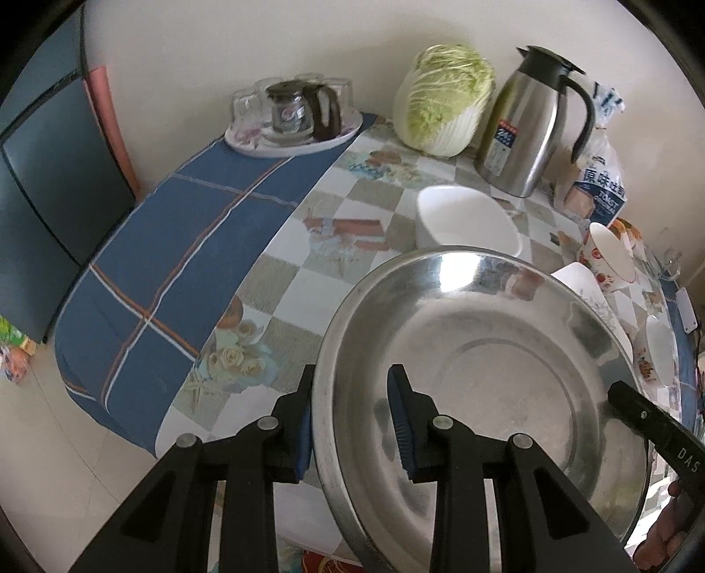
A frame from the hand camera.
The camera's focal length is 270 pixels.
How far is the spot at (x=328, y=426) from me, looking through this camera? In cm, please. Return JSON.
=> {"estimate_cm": 9}
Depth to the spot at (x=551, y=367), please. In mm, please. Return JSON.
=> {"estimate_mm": 164}
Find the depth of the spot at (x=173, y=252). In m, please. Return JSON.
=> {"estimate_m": 0.29}
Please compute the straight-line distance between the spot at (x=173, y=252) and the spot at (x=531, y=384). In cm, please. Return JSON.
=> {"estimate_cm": 40}
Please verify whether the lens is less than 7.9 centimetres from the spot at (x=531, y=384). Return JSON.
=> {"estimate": false}
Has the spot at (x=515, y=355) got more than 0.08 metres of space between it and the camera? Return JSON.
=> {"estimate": true}
